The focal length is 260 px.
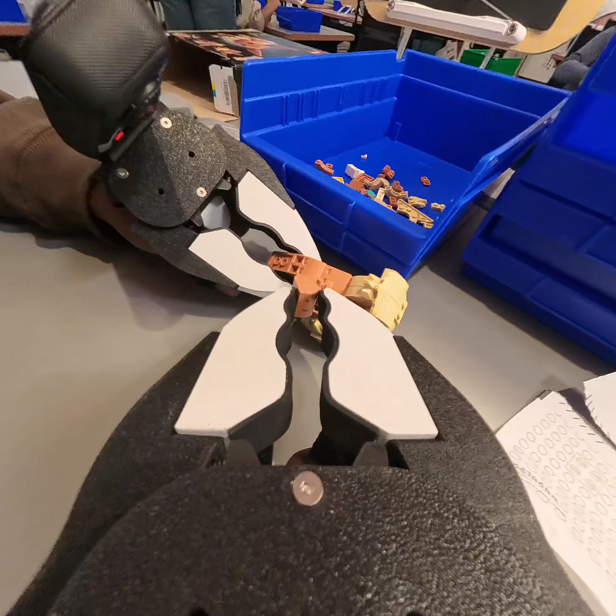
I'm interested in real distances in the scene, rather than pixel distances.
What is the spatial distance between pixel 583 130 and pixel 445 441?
221mm

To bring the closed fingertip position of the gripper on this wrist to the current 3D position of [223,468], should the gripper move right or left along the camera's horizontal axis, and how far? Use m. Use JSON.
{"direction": "left", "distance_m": 0.017}

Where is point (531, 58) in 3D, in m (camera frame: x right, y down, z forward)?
(2.872, -3.210, 3.326)

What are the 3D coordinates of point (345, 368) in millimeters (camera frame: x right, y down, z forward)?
(12, 19, 82)

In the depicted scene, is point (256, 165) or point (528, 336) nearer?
point (256, 165)

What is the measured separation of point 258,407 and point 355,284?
0.404 feet

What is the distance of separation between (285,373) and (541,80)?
527.5 cm

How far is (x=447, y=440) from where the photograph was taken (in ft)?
0.21

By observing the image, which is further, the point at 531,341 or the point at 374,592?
the point at 531,341

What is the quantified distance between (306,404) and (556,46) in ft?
1.81

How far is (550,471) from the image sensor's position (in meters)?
0.17

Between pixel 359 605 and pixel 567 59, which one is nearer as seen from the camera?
pixel 359 605

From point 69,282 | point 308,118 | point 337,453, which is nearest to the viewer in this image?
point 337,453

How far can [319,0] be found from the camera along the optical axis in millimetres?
3684

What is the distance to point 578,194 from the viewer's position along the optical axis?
0.17 metres

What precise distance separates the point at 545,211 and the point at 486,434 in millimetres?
207

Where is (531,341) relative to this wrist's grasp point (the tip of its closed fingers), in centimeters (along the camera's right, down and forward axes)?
(20.1, 3.9, 8.7)

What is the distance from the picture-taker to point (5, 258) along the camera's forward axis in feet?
0.74

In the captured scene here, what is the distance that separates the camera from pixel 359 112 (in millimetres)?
343

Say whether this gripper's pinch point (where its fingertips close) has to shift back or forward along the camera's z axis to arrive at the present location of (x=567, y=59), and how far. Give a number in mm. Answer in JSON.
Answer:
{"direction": "forward", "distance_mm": 1414}

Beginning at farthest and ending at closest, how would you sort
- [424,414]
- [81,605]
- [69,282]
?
1. [69,282]
2. [424,414]
3. [81,605]

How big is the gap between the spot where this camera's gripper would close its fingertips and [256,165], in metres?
0.10

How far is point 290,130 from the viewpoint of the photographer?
280 mm

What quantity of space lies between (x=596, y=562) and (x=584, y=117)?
244 mm

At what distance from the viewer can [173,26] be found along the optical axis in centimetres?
136.7

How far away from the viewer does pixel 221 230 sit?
0.571 feet

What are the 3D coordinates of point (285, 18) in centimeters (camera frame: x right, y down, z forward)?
(-16.8, -211.6, 189.1)
